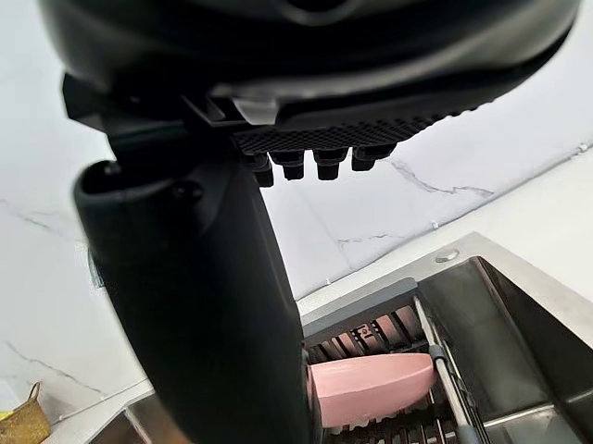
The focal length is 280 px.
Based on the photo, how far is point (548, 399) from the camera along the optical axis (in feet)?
0.81

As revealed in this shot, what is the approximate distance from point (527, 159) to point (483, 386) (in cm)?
32.3

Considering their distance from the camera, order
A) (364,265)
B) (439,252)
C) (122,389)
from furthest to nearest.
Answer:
(122,389)
(364,265)
(439,252)

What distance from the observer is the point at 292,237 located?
514 mm

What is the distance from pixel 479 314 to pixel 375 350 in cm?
12.2

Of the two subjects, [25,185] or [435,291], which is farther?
[25,185]

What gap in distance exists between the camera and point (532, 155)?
1.329 feet

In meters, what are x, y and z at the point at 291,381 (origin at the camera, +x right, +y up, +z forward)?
(-0.002, -0.039, 0.070)

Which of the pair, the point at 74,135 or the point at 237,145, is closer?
the point at 237,145

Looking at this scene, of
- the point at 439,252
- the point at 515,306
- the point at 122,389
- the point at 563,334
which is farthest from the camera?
the point at 122,389

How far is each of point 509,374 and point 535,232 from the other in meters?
0.15

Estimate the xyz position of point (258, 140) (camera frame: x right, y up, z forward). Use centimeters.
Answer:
(-1.0, 2.1, 6.7)

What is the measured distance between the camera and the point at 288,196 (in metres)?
0.50

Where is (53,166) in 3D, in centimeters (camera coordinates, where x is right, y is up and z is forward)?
(-53.5, 12.8, 60.2)

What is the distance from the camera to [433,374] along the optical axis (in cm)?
20.0

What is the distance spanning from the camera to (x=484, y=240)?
342mm

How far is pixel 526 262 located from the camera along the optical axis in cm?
26.0

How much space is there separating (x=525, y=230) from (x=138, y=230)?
1.270 feet

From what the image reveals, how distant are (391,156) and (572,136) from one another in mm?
248

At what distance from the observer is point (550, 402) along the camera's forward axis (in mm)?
243

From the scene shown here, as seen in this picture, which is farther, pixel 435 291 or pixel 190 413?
pixel 435 291

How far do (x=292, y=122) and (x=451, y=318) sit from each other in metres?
0.32

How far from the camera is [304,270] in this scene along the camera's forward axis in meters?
0.52
